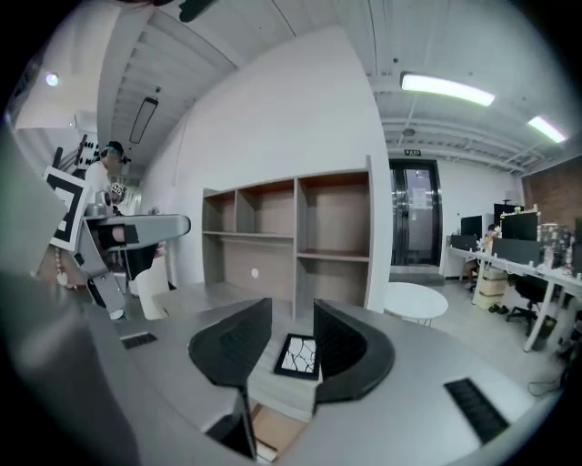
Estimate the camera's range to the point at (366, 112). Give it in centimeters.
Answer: approx. 45.8 centimeters
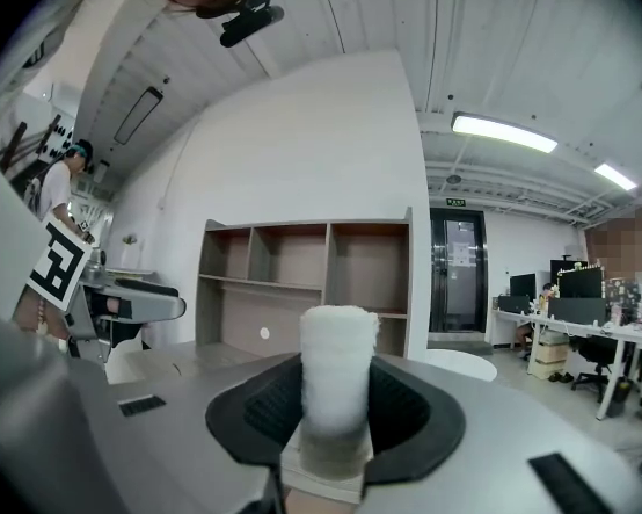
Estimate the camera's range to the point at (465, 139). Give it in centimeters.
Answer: approx. 142.2 centimeters
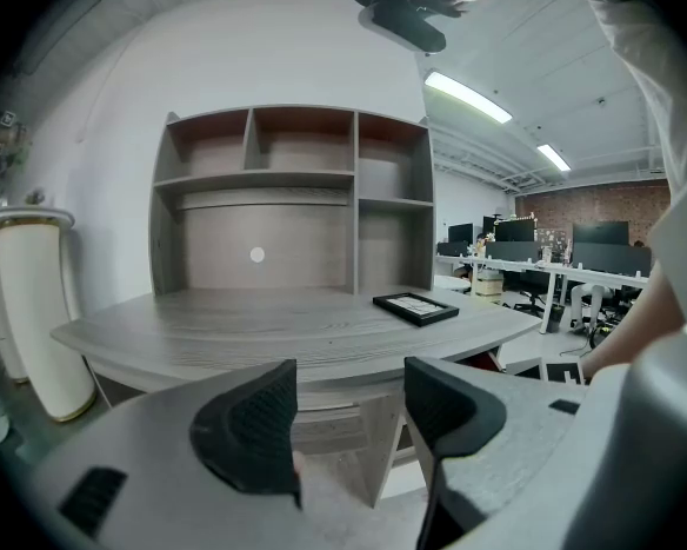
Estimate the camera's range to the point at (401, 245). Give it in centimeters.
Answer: approx. 62.9 centimeters
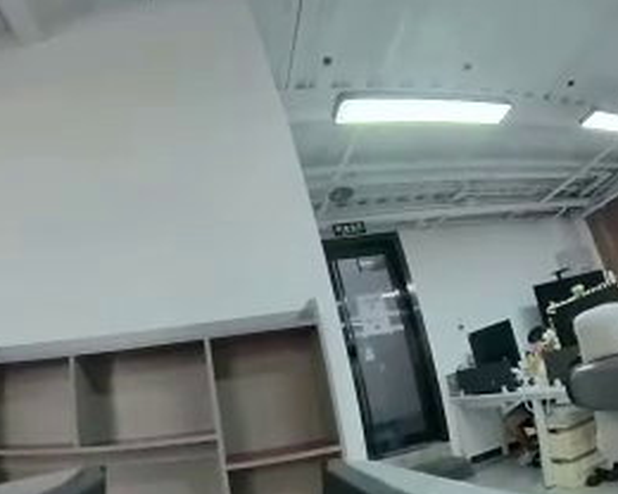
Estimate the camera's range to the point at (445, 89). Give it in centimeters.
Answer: approx. 257.3 centimeters
